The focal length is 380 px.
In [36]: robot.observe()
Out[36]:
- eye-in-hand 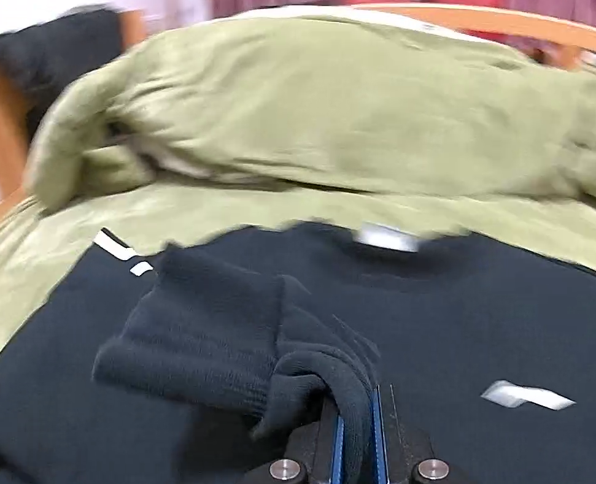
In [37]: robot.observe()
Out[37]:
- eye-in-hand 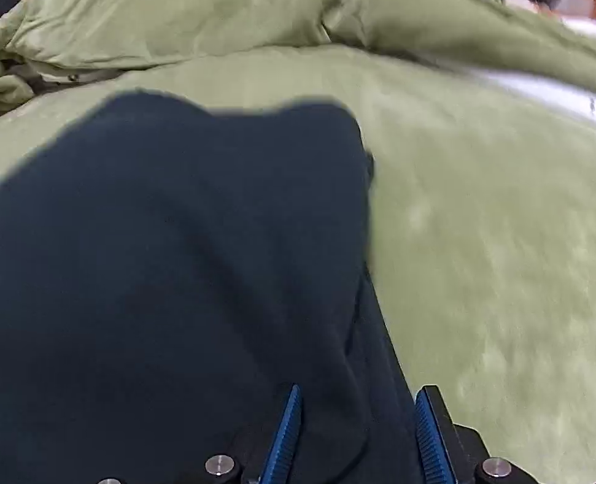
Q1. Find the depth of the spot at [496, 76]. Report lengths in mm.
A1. 425

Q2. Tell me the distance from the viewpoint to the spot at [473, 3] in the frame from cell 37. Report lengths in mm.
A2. 441

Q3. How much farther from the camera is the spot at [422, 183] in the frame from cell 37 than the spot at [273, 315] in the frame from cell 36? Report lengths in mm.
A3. 118

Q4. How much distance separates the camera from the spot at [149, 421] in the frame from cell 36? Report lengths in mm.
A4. 209

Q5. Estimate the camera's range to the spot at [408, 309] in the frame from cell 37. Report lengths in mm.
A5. 175

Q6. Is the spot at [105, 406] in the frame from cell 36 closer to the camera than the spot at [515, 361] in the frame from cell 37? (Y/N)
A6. N

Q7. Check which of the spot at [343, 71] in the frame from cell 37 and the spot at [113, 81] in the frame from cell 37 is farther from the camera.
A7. spot at [113, 81] in the frame from cell 37

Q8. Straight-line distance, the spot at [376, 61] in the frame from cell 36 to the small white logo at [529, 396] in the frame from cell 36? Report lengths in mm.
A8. 505

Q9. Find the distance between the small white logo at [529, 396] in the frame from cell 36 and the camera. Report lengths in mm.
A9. 179

